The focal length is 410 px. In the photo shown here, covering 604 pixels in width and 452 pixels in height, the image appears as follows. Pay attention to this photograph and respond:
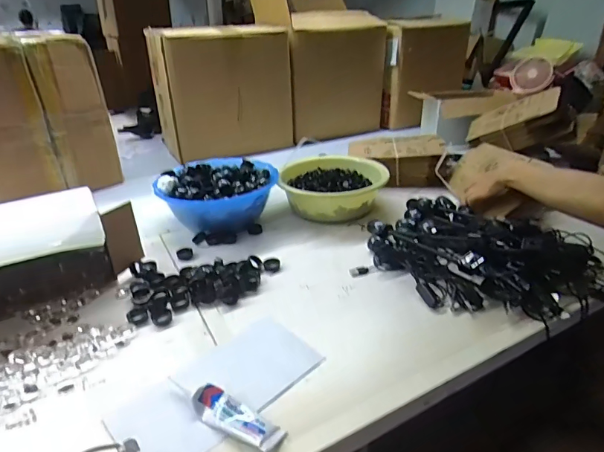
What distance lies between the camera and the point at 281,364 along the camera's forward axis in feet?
1.674

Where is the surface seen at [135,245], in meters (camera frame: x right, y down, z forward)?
(-0.279, 0.033, 0.692)

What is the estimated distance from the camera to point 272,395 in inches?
18.18

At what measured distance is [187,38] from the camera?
1030 mm

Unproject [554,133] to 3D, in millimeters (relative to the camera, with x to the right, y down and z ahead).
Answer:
(637, -234, 1042)

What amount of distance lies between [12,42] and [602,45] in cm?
187.9

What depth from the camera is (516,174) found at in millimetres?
931

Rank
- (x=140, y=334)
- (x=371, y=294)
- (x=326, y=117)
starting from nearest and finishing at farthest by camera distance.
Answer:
(x=140, y=334)
(x=371, y=294)
(x=326, y=117)

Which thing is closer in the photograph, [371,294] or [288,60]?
[371,294]

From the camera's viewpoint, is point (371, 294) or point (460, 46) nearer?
point (371, 294)

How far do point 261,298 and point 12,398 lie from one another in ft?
1.068

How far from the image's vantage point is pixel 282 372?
1.624 ft

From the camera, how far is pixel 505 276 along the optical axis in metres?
0.599

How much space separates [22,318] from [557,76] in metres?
1.767

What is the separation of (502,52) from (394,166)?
1142 millimetres

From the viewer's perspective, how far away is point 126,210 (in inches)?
26.40

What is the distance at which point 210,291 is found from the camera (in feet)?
2.047

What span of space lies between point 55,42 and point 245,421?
87.4cm

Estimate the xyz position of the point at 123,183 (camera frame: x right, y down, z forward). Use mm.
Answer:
(-460, -108, 1061)

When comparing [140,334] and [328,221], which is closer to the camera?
[140,334]

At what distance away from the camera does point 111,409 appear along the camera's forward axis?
45.9cm

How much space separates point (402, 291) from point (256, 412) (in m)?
0.284

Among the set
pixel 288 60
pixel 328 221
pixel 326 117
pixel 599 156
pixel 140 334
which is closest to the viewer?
pixel 140 334
